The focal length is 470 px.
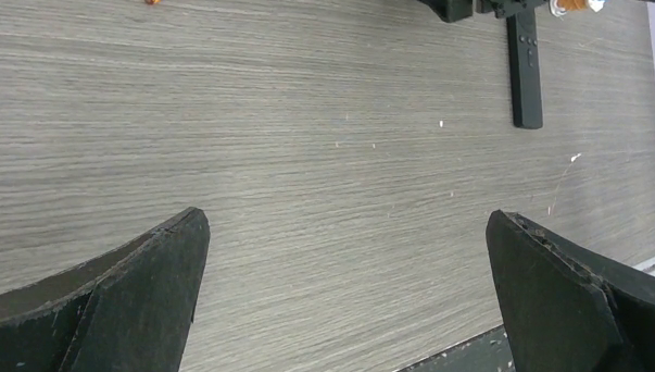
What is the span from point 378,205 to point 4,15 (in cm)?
25.0

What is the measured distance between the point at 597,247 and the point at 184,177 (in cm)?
50.4

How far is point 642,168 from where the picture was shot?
64.2cm

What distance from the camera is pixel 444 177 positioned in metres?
0.401

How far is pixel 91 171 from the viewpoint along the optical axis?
25.1 centimetres

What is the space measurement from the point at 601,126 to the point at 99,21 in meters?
0.574

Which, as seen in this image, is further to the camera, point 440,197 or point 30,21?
point 440,197

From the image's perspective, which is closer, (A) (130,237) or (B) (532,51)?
(A) (130,237)

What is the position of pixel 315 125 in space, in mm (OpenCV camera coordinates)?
(-8, -42, 328)

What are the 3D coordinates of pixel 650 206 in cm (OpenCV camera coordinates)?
(47.5, 3.0, 65.2)

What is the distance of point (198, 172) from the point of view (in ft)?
0.923

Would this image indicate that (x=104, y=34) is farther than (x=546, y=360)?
Yes

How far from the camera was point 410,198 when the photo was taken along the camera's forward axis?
1.235 ft

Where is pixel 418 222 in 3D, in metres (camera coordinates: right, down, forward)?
(0.075, 0.029, 0.381)

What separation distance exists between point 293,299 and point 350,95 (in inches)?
5.92

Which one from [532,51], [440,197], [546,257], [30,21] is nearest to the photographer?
[546,257]

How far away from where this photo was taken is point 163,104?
271 millimetres

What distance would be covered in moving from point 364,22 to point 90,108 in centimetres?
20.4

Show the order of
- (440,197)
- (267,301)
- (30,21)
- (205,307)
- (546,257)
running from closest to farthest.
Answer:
(546,257) < (30,21) < (205,307) < (267,301) < (440,197)

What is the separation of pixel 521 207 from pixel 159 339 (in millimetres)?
422

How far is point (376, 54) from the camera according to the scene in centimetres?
36.2

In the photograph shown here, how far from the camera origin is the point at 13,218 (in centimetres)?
23.2

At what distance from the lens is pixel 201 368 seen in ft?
0.914
